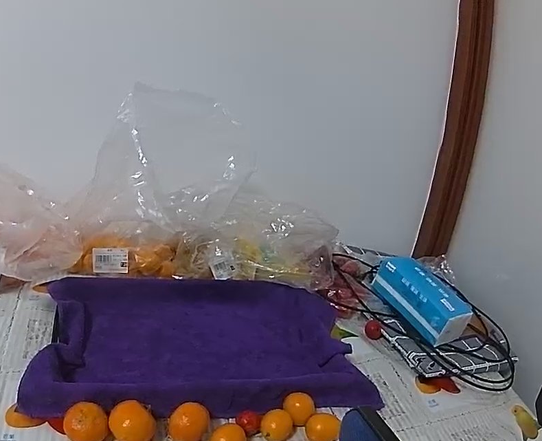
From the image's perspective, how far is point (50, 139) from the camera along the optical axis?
1.952ft

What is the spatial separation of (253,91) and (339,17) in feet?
0.697

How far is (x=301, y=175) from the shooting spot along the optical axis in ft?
2.520

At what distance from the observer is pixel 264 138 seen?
719mm

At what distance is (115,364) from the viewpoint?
0.419m

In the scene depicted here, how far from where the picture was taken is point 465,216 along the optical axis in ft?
2.705

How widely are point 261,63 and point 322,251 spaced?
1.044 ft

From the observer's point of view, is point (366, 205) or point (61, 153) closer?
point (61, 153)

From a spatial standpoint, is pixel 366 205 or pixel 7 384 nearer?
pixel 7 384

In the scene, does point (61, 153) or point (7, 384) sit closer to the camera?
point (7, 384)

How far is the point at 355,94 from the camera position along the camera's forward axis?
2.441 feet

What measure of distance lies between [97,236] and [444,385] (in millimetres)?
541

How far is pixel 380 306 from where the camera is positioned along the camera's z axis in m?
0.644

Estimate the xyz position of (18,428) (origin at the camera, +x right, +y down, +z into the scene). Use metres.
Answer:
(-0.228, 0.191, 0.305)

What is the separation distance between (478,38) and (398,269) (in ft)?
1.673

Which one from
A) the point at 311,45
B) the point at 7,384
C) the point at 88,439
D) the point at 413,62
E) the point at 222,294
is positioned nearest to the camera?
the point at 88,439

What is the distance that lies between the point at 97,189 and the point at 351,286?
1.320 feet

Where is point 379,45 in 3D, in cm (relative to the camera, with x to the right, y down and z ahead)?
(21.4, -32.4, 72.2)

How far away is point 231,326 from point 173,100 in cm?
30.4

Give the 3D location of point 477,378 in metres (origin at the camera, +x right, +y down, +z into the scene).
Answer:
(0.308, 0.203, 0.523)

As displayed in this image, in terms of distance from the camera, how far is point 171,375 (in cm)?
42.7

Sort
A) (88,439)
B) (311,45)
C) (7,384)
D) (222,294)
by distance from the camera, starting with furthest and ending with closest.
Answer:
(311,45) → (222,294) → (7,384) → (88,439)

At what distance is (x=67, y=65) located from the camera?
564 millimetres
